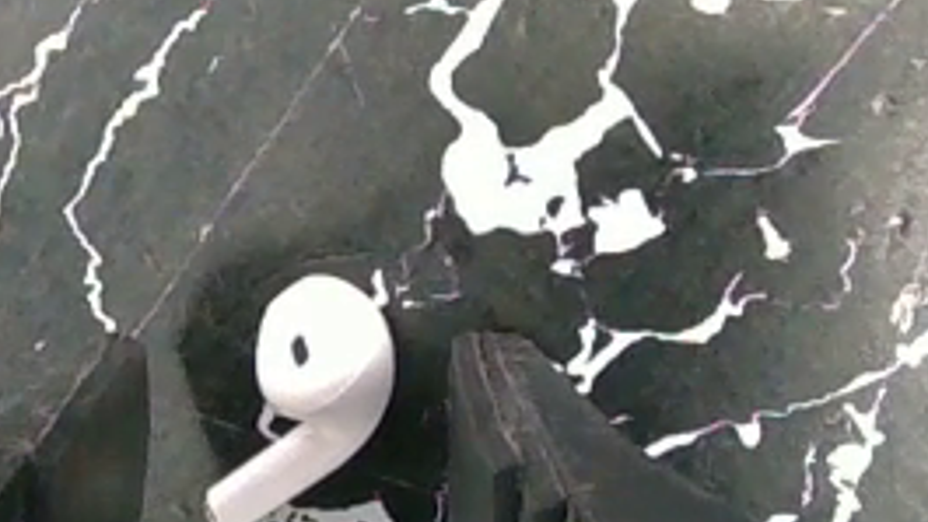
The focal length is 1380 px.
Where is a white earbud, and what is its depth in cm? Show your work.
Position in the image: (323, 338)
Edge pixels: (280, 507), (349, 286)
Size in the image = sqrt((349 - 280)**2 + (507 - 286)**2) = 232 px
Real size ~ 2.7 cm
Depth = focal length * real size / size in the image = 1380 * 2.7 / 232 = 16.1 cm
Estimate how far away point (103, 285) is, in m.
0.17
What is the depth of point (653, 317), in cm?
14.8
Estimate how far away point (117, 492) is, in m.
0.13
